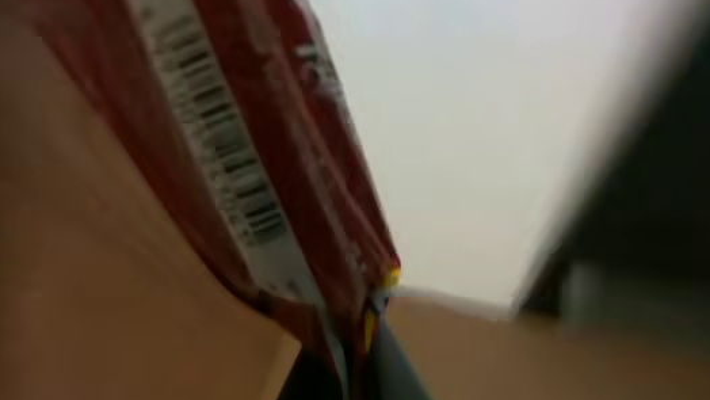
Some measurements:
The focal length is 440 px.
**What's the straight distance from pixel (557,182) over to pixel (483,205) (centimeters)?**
8.3

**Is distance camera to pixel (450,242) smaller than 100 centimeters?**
yes

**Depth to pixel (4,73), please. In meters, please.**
0.259

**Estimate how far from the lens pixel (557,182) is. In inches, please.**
16.0

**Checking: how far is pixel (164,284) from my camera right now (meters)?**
0.441

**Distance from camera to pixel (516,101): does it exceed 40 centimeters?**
no

